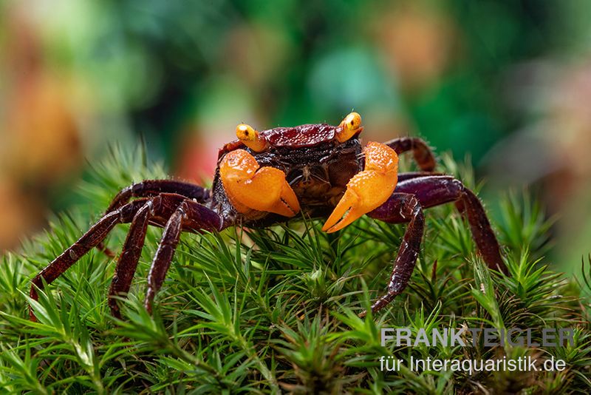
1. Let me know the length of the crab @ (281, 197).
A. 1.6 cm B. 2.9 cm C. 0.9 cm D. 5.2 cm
D
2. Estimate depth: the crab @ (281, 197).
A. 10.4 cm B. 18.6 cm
A
